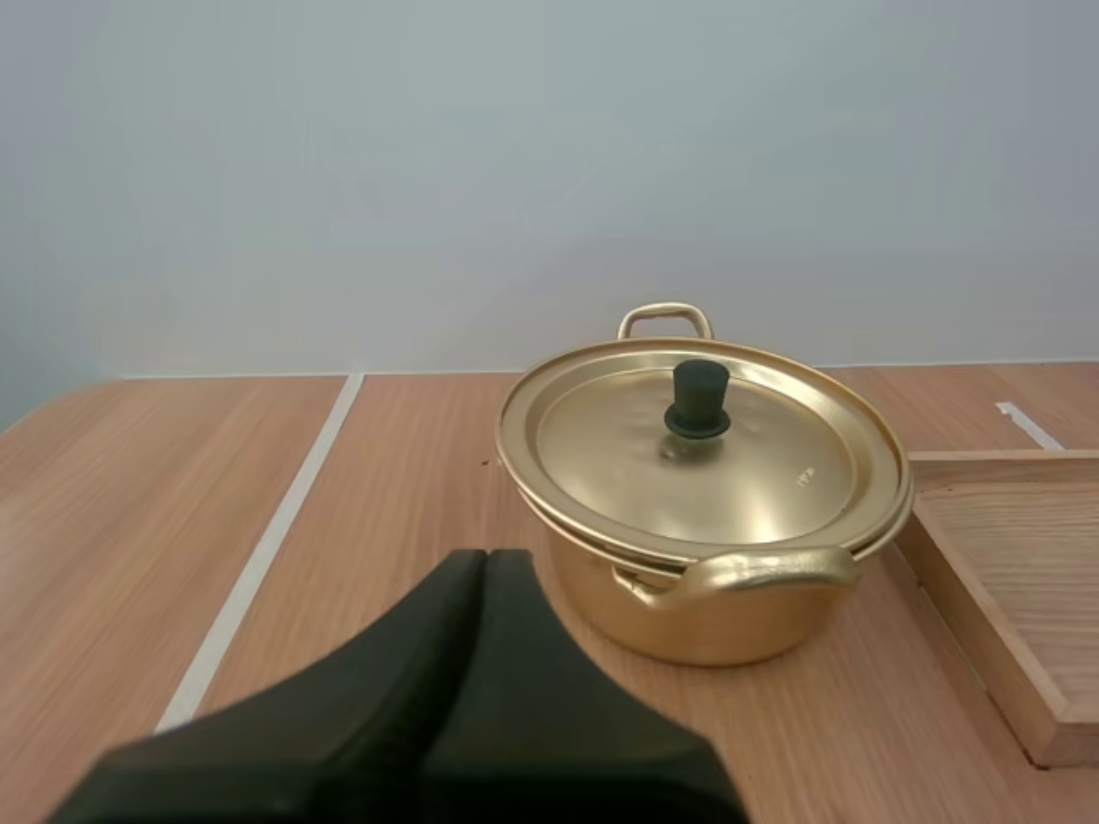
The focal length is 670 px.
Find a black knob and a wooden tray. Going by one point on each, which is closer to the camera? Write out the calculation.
Black knob: at (696, 416), depth: about 27.4 cm
Wooden tray: at (998, 541), depth: about 31.8 cm
Depths: 27.4 < 31.8
Closer: black knob
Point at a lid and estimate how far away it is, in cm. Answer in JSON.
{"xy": [680, 450], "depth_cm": 26.9}
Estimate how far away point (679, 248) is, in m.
0.453
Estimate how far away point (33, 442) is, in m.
0.429
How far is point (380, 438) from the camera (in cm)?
42.4
